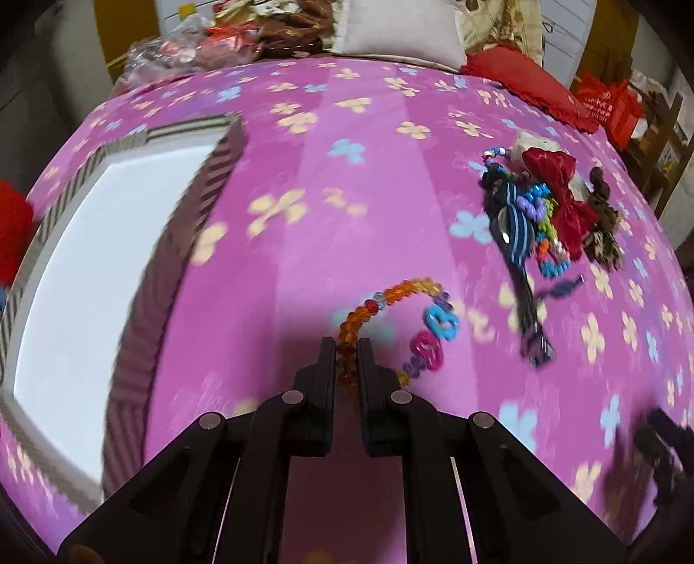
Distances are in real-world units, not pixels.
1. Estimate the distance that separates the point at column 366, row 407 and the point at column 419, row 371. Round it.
About 7 cm.
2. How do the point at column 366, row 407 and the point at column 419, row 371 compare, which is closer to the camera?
The point at column 366, row 407.
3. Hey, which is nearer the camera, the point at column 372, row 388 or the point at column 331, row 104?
The point at column 372, row 388.
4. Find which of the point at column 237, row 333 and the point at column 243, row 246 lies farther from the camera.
The point at column 243, row 246.
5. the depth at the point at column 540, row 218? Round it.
About 17 cm.
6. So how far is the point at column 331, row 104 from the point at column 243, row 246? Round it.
About 23 cm.
